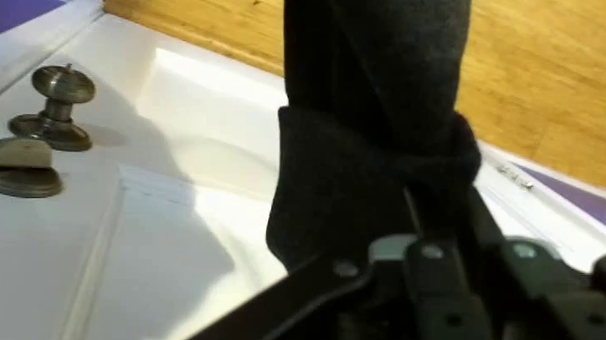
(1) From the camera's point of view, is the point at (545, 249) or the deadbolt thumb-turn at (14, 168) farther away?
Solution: The deadbolt thumb-turn at (14, 168).
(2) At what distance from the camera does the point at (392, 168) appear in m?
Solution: 0.174m.
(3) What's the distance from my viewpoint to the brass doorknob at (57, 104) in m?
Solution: 0.543m.
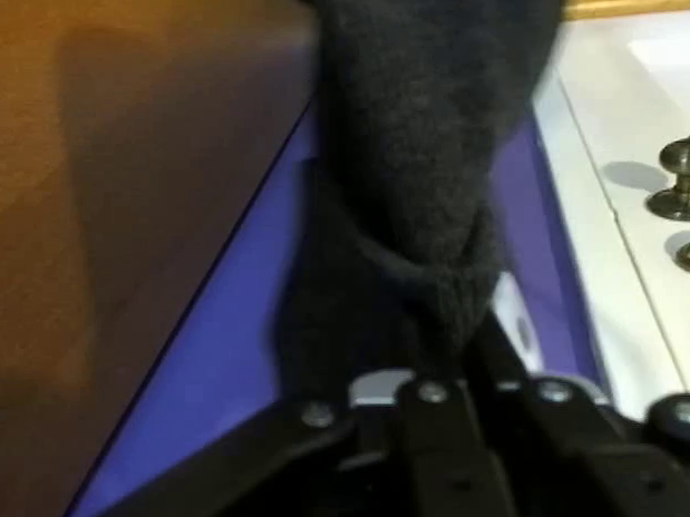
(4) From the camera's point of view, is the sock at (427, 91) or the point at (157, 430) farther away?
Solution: The point at (157, 430).
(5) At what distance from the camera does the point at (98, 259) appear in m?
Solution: 0.485m.
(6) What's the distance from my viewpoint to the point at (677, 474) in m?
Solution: 0.102m.
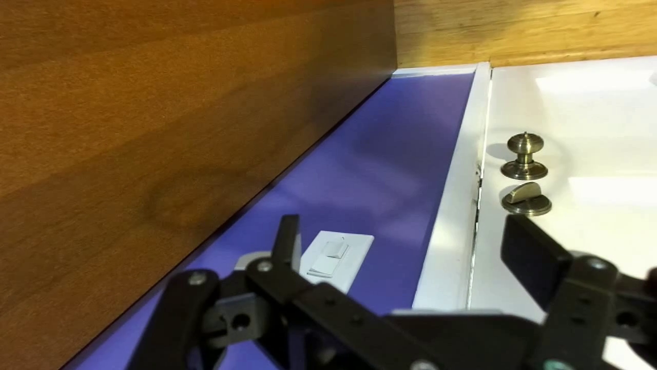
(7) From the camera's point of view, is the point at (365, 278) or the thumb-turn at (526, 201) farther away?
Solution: The thumb-turn at (526, 201).
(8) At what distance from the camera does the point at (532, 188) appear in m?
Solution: 0.522m.
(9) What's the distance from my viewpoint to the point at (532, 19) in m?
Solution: 1.254m.
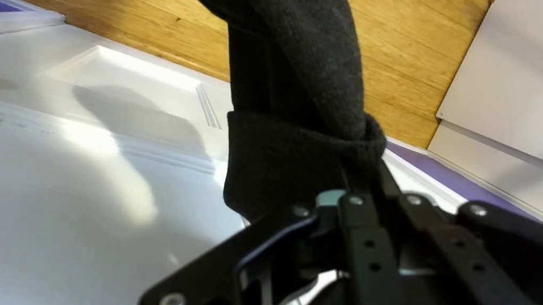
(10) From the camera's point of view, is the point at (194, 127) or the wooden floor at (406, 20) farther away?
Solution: The wooden floor at (406, 20).
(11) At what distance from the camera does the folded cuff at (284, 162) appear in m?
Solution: 0.189m.
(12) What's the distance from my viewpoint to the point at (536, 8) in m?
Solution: 1.319m.
